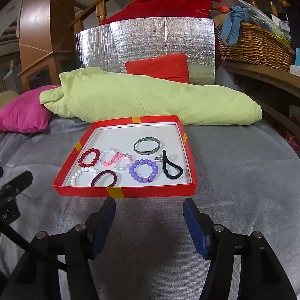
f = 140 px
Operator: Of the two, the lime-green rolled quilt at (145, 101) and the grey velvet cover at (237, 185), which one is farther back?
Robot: The lime-green rolled quilt lies farther out.
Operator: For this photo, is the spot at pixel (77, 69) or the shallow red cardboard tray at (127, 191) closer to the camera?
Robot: Pretty sure it's the shallow red cardboard tray at (127, 191).
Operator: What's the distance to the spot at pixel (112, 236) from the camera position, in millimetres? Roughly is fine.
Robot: It's 169 millimetres away.
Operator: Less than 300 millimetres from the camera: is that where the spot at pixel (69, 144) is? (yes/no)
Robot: no
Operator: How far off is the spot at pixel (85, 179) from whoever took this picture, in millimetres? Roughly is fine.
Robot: About 265 millimetres from the camera.
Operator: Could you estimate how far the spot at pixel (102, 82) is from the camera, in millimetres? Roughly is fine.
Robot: It's roughly 431 millimetres from the lens.
